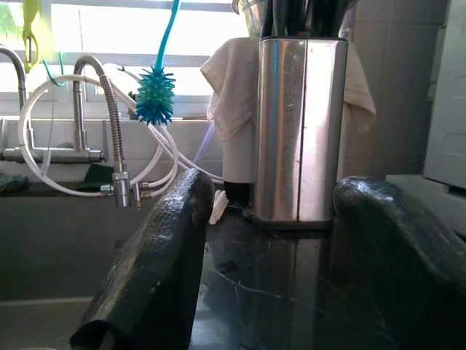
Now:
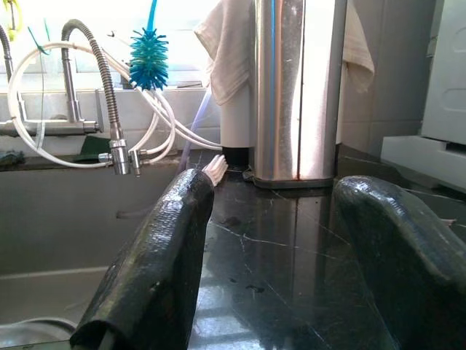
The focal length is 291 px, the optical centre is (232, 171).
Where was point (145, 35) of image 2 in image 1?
[153, 73]
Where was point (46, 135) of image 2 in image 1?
[52, 162]
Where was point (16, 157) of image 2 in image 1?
[21, 183]
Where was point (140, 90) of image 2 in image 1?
[145, 124]
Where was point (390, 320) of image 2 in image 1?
on the gripper
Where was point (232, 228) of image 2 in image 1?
[228, 274]
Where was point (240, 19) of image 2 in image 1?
[245, 60]
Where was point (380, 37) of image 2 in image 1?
[382, 77]
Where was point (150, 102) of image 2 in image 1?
[154, 134]
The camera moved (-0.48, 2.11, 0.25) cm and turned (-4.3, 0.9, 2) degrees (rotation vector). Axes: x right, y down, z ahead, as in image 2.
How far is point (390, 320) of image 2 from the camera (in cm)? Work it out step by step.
Match in image 1: it moves with the camera, so can't triangulate
Estimated depth ≈ 7.1 cm
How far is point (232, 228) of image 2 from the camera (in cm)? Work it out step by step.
Match in image 1: (228, 274)
Lens distortion: small
Corrected for the turn = (228, 274) rotated by (4.3, -0.9, -2) degrees = (227, 250)
Shift in y = 250 − 228 = 22 px
Pixels from centre = 250 − 171 = 79 px
Depth = (focal length × move down − pixels from centre × move ahead) ÷ shift = (291 × 2.11 − 79 × 0.25) ÷ 22 = (614.01 − 19.75) ÷ 22 = 594.26 ÷ 22 = 27.0 cm
